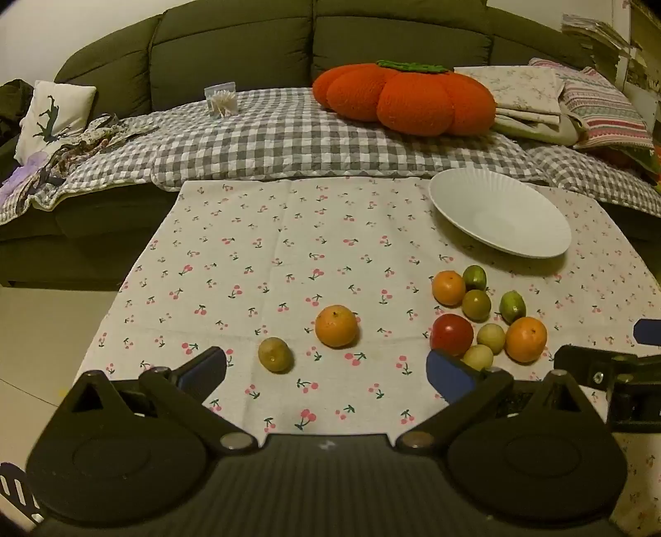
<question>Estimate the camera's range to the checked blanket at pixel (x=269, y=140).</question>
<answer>roughly 466 millimeters</answer>
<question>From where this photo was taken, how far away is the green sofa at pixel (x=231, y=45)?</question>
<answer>roughly 741 millimeters</answer>
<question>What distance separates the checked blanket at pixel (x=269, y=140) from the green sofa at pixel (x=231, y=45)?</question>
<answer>roughly 621 millimeters</answer>
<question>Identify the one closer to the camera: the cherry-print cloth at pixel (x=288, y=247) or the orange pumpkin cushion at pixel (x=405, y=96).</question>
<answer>the cherry-print cloth</answer>
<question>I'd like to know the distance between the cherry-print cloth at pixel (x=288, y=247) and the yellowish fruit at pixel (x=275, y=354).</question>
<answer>roughly 154 millimeters</answer>
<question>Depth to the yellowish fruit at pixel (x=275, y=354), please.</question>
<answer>roughly 237 millimeters</answer>
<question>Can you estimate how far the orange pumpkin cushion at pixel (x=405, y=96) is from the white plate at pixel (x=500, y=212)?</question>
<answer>roughly 231 millimeters</answer>
